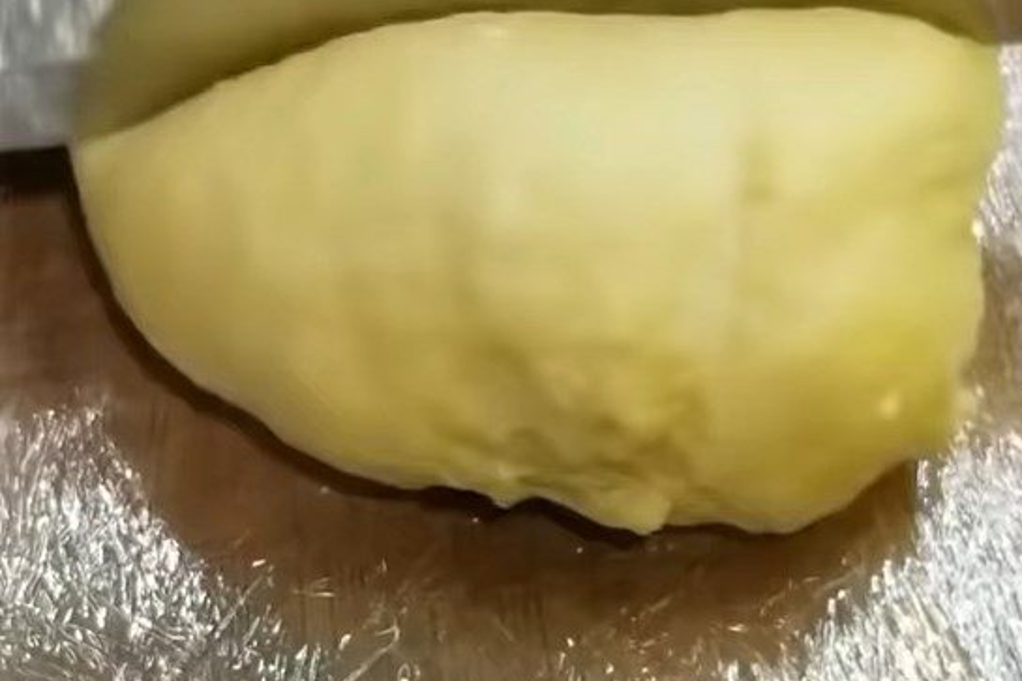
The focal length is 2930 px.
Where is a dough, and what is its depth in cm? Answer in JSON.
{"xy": [578, 252], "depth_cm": 35.9}
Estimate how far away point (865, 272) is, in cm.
36.6
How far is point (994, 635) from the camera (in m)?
0.393
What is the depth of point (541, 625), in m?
0.389
